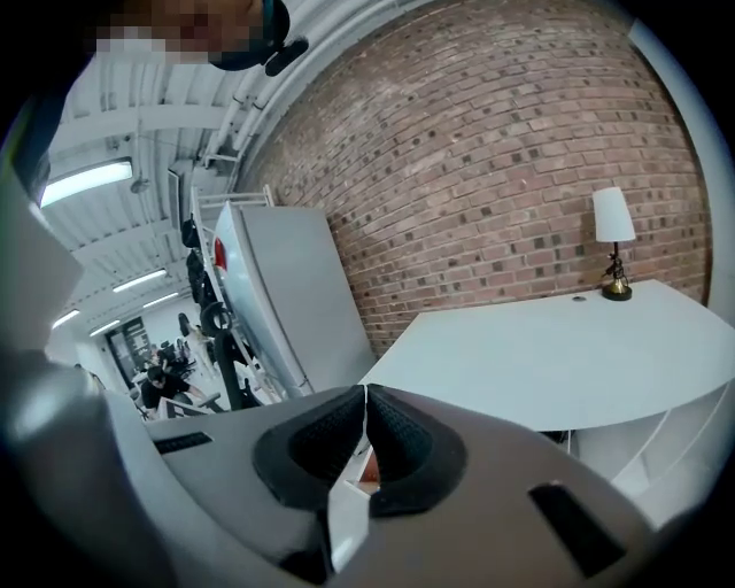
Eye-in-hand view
sensor-to-pixel (x=474, y=383) distance	35.7 cm
measured depth of pixel (x=240, y=191)	159.7 cm
pixel (x=281, y=247) depth value	72.9 cm
camera range to pixel (x=267, y=188)	116.0 cm
depth to pixel (x=497, y=229)	59.6 cm
pixel (x=356, y=377) depth value	98.6 cm
depth at pixel (x=316, y=213)	92.3 cm
straight-line distance pixel (x=267, y=188) to pixel (x=356, y=377)	155.8 cm
